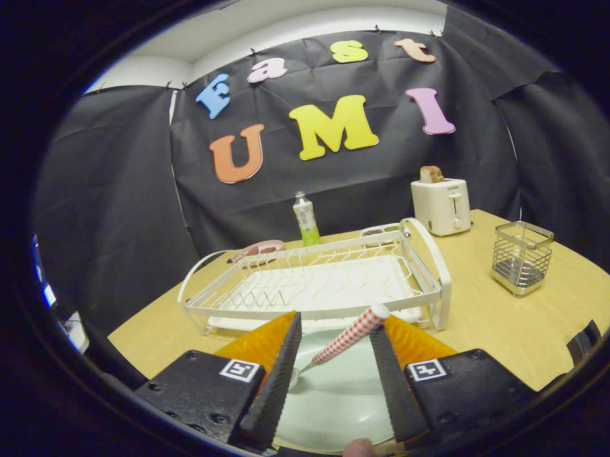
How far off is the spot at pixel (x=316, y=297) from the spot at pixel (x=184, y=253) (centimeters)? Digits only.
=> 84.2
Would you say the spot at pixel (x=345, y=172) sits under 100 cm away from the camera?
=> Yes.
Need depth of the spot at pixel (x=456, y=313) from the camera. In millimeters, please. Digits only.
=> 194
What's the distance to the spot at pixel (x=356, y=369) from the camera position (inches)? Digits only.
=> 6.4
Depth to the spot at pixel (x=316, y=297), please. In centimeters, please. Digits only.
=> 34.8
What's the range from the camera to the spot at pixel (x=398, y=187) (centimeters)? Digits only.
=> 73.5
